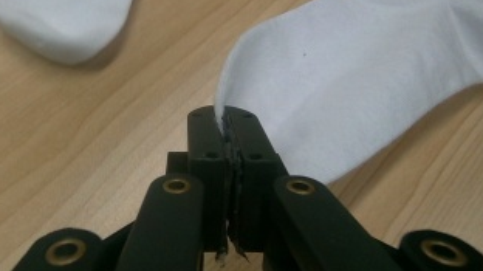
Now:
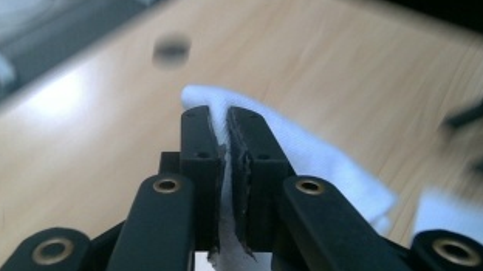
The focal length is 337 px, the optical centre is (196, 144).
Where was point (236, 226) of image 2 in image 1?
on the gripper
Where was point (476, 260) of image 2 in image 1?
on the gripper
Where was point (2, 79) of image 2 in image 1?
out of view
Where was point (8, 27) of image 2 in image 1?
out of view
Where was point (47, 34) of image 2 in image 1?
out of view
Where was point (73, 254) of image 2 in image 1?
on the gripper
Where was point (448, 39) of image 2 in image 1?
out of view
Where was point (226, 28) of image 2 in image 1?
out of view
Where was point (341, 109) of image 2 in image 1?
out of view
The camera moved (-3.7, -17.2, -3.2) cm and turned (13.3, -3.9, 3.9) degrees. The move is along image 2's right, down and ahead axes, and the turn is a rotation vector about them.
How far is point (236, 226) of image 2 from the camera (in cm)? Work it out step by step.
In image 1: it moves with the camera, so can't triangulate
Depth by eye ≈ 9.4 cm
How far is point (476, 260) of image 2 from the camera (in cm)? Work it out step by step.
In image 1: it moves with the camera, so can't triangulate
Depth by eye ≈ 5.7 cm
